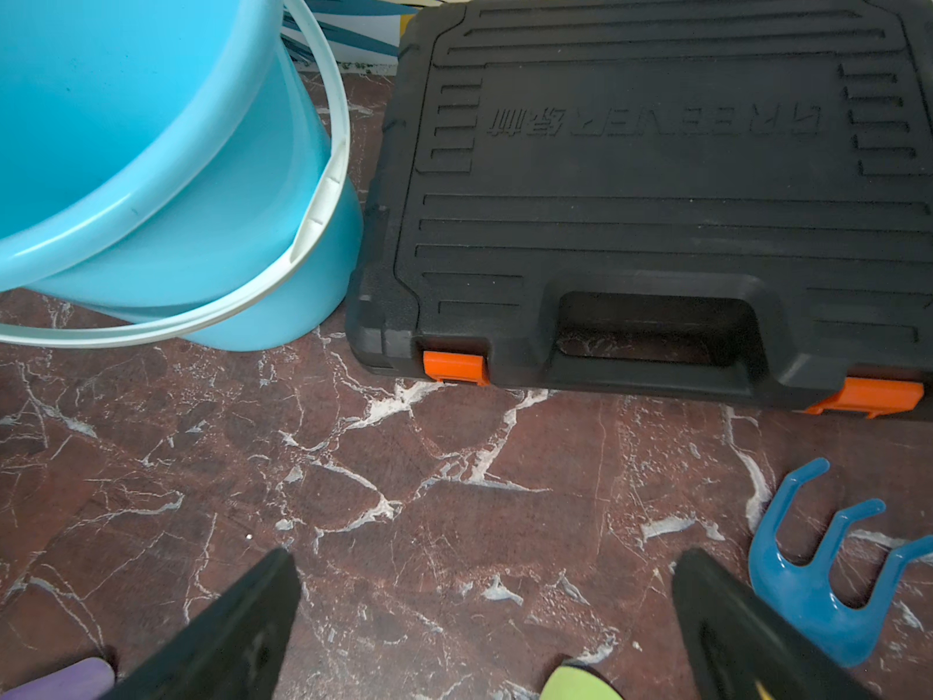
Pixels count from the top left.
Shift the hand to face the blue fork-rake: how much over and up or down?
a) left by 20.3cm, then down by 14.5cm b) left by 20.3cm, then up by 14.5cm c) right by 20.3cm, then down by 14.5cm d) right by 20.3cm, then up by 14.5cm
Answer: c
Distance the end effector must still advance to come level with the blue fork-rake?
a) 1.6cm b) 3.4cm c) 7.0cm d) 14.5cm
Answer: c
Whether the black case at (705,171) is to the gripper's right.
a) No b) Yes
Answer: b
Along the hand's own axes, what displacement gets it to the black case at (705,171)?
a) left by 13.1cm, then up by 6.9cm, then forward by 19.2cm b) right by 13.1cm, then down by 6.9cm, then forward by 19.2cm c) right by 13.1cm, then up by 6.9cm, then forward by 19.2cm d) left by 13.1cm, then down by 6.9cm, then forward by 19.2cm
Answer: c
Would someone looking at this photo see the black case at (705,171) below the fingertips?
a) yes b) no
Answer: b
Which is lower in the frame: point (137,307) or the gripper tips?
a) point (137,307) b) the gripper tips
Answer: b
